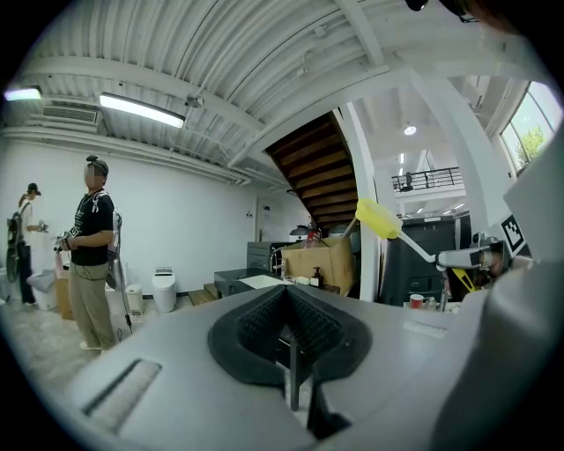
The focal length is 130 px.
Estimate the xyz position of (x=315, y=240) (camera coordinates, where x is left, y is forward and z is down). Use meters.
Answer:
(-0.349, 1.437, 0.197)

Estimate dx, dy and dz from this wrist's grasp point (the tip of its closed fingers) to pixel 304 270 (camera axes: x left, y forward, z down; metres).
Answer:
(-0.163, 0.926, 0.342)

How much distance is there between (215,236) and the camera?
2619 millimetres

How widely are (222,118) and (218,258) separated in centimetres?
257.8

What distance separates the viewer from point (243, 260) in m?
3.065

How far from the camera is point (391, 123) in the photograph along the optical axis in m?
1.812

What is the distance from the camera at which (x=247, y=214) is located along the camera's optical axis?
3.257 meters

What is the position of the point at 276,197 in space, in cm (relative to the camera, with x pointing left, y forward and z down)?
(22.1, 406.9, -76.0)

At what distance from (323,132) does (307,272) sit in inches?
71.59

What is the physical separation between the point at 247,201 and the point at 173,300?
2601 millimetres

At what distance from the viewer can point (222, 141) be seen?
6.566ft

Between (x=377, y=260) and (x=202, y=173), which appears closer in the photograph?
(x=377, y=260)

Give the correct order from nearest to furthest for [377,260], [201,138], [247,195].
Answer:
[377,260], [201,138], [247,195]

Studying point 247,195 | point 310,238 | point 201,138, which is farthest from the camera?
point 247,195

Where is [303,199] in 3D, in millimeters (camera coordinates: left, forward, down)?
(-435, 2826, -491)

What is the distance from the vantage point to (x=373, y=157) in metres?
3.053

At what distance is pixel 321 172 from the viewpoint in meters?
2.220

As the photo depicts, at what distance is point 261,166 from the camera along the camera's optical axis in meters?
2.847

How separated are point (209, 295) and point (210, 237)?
113.9cm

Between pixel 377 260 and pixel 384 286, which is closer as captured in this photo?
pixel 384 286

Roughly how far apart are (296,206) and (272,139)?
122.26 inches

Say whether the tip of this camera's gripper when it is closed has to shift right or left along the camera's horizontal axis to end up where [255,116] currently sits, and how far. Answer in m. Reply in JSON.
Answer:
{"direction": "left", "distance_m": 0.405}

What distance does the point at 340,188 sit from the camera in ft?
7.279

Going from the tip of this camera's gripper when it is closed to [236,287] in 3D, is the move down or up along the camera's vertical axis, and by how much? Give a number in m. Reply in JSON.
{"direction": "down", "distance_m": 0.403}

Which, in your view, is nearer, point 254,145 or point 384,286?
point 384,286

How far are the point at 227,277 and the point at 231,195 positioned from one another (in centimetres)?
235.6

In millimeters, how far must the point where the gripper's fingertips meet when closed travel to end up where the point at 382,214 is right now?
192
